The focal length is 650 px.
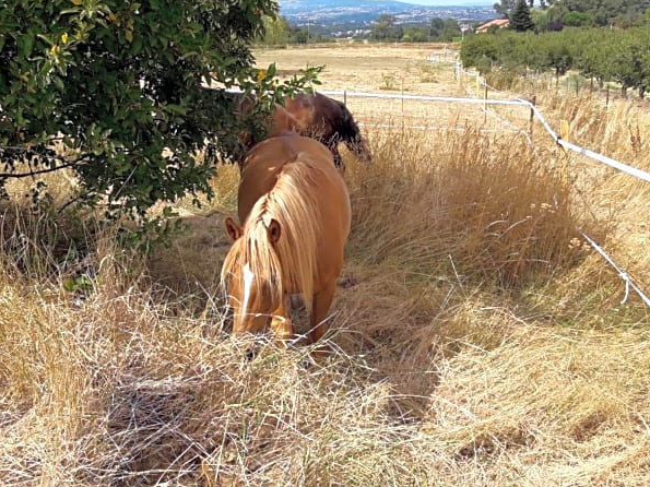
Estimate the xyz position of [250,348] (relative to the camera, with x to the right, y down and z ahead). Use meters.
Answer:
(-0.32, 0.46, 2.77)

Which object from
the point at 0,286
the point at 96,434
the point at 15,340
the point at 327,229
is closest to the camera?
the point at 96,434

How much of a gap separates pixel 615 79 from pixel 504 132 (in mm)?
31382

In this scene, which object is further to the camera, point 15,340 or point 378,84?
point 378,84

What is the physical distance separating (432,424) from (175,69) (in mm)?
2518

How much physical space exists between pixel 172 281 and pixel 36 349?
1688 mm

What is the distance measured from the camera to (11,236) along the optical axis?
12.0 ft

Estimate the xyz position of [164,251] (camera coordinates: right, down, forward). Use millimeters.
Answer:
(-1119, 59, 4458)

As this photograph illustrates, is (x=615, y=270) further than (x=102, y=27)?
Yes

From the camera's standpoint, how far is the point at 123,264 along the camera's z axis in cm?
339

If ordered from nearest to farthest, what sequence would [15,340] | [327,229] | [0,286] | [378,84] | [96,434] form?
1. [96,434]
2. [15,340]
3. [0,286]
4. [327,229]
5. [378,84]

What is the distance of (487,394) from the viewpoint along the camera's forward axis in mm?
3418

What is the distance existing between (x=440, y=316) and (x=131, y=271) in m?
1.97

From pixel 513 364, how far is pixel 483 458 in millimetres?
816

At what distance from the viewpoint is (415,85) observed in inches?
1201

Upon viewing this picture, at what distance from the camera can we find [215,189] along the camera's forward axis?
6976 millimetres

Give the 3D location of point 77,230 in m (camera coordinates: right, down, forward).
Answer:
(-1.69, -0.08, 4.32)

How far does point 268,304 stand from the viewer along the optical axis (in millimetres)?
2973

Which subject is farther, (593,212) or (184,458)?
(593,212)

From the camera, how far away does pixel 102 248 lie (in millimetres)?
3233

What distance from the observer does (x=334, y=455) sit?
2.11 m

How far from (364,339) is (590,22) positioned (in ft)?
275

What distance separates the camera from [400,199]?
19.1ft
